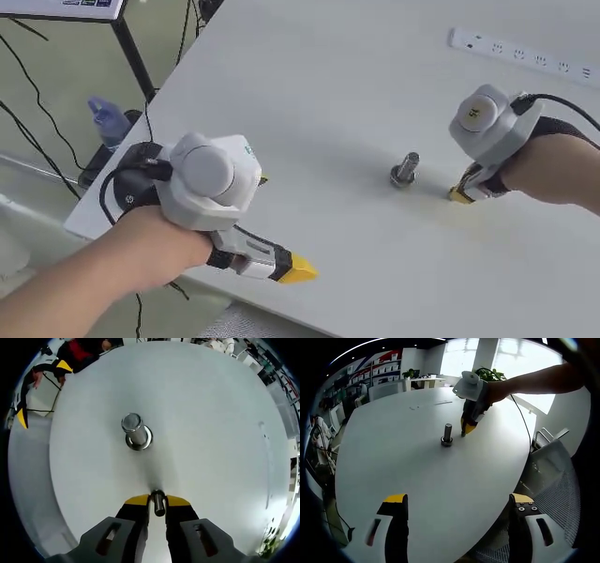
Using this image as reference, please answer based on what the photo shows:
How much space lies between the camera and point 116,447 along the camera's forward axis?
0.143m

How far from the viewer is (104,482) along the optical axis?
13.5 centimetres

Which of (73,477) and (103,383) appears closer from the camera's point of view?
(73,477)

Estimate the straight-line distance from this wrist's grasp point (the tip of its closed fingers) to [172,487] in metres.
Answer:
0.027

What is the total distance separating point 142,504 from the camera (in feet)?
0.263

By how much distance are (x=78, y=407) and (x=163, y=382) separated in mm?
187

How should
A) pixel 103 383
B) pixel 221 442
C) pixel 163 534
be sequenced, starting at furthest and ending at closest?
pixel 103 383 > pixel 221 442 > pixel 163 534

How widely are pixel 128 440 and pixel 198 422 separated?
113mm

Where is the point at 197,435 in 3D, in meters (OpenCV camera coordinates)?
(0.068, -0.027, 0.145)

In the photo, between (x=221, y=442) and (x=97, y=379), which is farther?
(x=97, y=379)

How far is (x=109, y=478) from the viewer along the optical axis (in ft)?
0.447

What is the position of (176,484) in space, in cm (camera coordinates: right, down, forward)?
(3.3, 4.6, 13.4)

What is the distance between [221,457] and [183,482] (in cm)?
7.8

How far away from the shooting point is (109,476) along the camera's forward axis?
13.7 cm

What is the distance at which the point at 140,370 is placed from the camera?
0.167 m

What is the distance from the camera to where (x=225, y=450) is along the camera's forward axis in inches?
5.55

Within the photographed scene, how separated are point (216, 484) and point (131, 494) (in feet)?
0.447

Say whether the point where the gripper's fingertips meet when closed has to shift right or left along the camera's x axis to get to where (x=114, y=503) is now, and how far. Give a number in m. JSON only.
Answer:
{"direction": "left", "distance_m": 0.064}

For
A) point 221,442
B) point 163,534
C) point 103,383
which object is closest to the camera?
point 163,534

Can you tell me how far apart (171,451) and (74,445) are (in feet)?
0.578

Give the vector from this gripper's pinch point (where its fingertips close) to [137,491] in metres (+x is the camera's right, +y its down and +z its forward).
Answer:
(-0.026, -0.006, 0.008)

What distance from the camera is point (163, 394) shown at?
0.511ft

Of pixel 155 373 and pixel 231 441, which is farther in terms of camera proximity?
pixel 155 373

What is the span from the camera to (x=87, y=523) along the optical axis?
0.403 ft

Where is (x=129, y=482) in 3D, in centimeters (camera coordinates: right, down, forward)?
(-3.3, 4.3, 13.5)

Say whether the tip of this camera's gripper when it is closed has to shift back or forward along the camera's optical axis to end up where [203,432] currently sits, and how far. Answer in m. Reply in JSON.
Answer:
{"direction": "forward", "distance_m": 0.020}

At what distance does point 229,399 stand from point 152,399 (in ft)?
0.607
